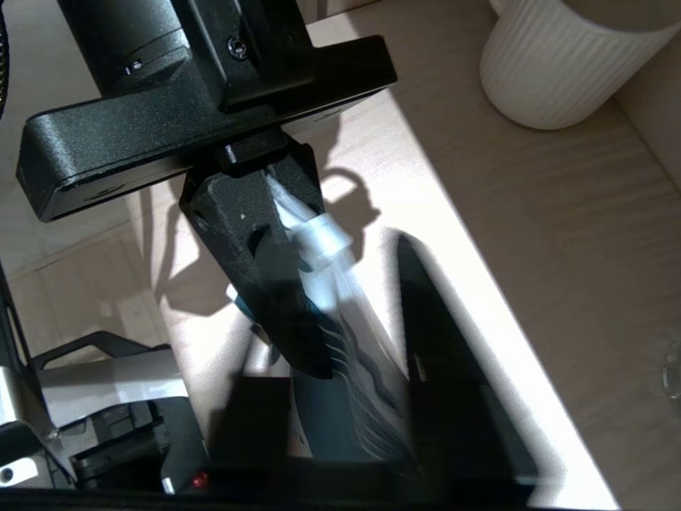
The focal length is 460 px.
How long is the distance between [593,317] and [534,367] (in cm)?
5.1

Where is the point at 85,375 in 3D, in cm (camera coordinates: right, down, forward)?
(-44.3, 20.7, 76.0)

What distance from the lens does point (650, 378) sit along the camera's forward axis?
0.287m

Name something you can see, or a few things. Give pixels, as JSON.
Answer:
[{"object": "bag", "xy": [342, 368]}]

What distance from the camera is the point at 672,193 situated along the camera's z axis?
1.077 ft

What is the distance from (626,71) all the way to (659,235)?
0.109m

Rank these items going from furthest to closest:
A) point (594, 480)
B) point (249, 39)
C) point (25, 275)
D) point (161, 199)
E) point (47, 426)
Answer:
point (25, 275) > point (47, 426) > point (161, 199) > point (594, 480) > point (249, 39)

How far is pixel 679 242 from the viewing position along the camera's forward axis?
316 millimetres

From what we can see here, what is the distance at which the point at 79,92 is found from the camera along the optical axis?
1.266m

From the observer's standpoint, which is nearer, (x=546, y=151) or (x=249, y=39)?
(x=249, y=39)

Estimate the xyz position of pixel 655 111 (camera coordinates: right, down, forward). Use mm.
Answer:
(212, -97, 325)

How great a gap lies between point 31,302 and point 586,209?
1.180m

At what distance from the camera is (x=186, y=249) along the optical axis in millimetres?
299

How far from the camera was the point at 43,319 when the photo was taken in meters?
1.037

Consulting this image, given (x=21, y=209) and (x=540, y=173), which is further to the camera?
(x=21, y=209)

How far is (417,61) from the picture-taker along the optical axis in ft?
1.172

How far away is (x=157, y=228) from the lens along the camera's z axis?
30.4cm

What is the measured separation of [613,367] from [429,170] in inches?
6.64
